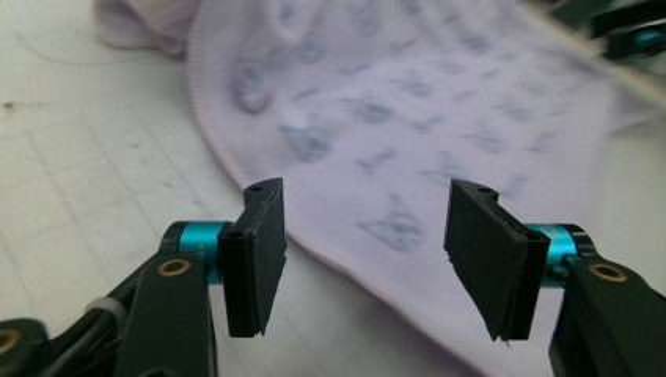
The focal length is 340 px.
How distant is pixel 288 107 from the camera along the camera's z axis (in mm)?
188

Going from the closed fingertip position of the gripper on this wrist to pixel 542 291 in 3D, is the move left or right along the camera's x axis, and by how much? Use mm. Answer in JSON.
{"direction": "right", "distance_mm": 90}

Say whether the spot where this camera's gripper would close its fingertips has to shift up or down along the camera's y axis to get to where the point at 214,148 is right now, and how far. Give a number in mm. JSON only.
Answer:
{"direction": "up", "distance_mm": 26}

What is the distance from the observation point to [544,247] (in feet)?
0.222

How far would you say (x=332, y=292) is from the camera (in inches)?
5.23

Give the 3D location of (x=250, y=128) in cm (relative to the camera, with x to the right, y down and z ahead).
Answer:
(-4.2, -3.1, 17.3)

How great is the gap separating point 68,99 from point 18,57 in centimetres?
3.6

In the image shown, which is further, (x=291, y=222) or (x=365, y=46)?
(x=365, y=46)

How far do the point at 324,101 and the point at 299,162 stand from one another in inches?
2.01

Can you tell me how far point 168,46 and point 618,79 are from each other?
1.439ft

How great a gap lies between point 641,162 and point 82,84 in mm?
380

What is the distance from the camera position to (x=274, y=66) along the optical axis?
0.191 meters

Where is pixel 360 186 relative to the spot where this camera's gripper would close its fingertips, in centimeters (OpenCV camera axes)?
(0.4, -0.9, 5.7)

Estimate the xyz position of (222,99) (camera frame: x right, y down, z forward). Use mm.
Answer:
(-58, -47, 179)

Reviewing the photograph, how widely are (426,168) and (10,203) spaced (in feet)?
0.597

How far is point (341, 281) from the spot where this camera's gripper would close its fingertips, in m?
0.038

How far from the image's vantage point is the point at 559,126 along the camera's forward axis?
10.46 inches

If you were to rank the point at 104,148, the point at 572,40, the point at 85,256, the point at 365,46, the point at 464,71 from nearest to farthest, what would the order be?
the point at 85,256
the point at 104,148
the point at 365,46
the point at 464,71
the point at 572,40

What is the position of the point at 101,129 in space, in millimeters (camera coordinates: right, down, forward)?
(-101, -26, 148)

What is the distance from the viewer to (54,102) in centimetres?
15.0

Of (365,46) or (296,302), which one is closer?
(296,302)

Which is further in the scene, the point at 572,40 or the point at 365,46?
the point at 572,40

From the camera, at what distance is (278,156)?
16.7cm

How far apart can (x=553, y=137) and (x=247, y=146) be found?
225 millimetres

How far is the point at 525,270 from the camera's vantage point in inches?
2.70

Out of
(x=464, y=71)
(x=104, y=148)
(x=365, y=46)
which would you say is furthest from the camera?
(x=464, y=71)

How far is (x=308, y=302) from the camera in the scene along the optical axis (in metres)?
0.128
